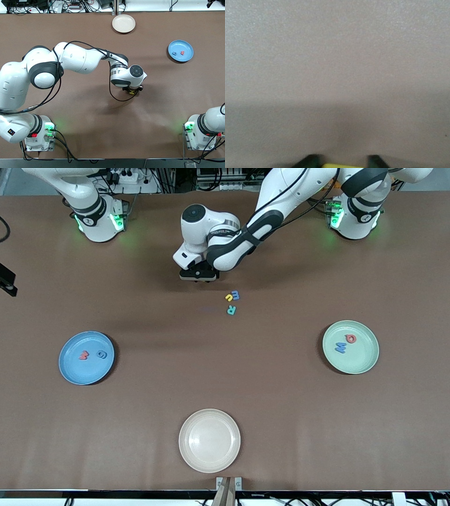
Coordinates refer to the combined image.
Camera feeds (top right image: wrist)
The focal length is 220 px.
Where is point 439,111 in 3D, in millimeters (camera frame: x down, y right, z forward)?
(18, 65, 137)

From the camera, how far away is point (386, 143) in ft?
0.465

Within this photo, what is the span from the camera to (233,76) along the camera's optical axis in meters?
0.145

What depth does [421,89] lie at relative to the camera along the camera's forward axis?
0.449 ft

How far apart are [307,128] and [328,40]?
0.188 ft

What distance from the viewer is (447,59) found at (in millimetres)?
134

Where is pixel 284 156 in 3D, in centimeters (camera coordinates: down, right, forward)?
(4.7, -3.4, 14.8)

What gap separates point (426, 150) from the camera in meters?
0.140

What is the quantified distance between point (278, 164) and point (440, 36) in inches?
5.19

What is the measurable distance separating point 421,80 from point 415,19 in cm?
3.8

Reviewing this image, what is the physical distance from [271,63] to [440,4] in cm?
11.0

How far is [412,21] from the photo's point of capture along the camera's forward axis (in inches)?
5.25

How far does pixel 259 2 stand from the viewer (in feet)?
0.458

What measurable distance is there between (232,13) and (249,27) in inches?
0.50

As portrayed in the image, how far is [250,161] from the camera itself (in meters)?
0.150

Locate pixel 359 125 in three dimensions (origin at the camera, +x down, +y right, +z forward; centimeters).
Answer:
(2.6, 1.4, 14.2)

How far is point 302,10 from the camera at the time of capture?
13.8cm
